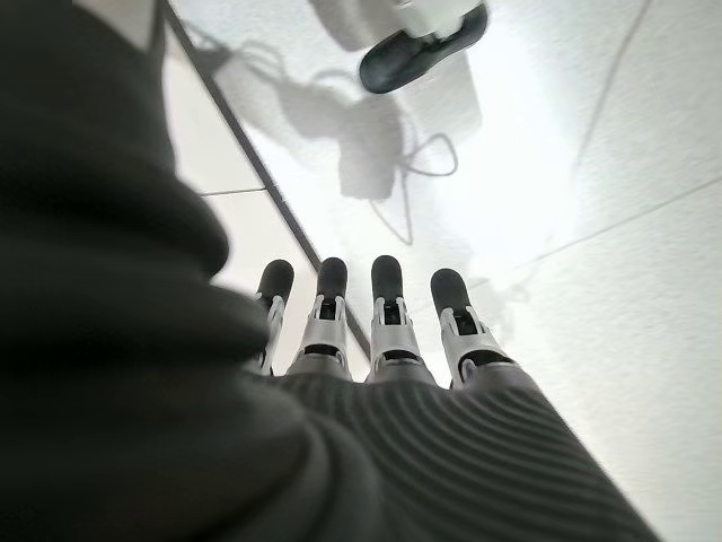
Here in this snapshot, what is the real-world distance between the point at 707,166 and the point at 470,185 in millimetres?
272

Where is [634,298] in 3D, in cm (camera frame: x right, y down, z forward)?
(40.4, 3.4, 44.5)

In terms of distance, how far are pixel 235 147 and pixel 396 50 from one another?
244 mm

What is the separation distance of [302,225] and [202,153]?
0.179 meters

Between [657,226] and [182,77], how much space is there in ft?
2.087

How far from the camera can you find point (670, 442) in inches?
17.94

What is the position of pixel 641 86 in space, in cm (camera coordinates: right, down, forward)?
(37.1, -22.4, 39.4)

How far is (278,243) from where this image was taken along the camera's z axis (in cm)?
43.7

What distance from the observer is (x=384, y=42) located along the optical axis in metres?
0.425

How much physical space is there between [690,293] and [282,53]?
643 mm

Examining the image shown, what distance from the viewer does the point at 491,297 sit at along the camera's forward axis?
1.599 ft

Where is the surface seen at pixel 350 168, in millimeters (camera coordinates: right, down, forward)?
(27, -155, 497)

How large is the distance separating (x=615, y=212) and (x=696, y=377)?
25.1cm

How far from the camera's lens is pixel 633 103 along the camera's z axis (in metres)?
0.401

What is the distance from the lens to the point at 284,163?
1.689 ft

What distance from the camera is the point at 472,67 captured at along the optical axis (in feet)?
1.441

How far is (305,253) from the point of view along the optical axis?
49.2cm

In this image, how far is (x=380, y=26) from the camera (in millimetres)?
458
